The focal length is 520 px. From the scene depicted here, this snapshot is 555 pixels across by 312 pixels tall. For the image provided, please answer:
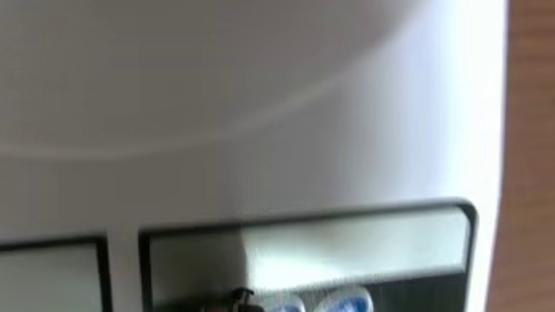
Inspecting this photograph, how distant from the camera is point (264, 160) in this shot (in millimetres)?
99

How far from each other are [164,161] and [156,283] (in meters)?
0.02

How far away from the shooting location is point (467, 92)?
108 millimetres

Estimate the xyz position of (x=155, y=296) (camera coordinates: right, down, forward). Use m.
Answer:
(-0.023, 0.026, 0.096)

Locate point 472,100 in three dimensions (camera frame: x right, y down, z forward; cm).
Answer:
(3.8, -1.1, 10.8)

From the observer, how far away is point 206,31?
3.47 inches

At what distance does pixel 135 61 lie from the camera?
8.6cm

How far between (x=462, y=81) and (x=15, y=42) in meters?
0.08

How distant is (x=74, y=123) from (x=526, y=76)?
10.9cm

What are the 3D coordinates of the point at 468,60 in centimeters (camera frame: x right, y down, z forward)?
(3.7, -1.9, 10.8)

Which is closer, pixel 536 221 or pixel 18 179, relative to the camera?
pixel 18 179

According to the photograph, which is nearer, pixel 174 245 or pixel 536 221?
pixel 174 245

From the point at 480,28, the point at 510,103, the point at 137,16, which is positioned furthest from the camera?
the point at 510,103

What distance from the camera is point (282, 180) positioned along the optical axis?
3.96 inches

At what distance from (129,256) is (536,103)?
0.349 feet

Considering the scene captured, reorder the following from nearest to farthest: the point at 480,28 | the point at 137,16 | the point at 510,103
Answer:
1. the point at 137,16
2. the point at 480,28
3. the point at 510,103

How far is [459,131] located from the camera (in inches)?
4.25

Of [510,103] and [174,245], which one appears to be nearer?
[174,245]

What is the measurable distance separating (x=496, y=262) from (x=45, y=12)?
0.400ft

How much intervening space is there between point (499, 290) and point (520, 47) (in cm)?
6.2

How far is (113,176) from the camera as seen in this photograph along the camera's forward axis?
0.296 ft

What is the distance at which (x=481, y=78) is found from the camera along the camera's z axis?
0.11m

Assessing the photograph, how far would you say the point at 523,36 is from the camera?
0.13m
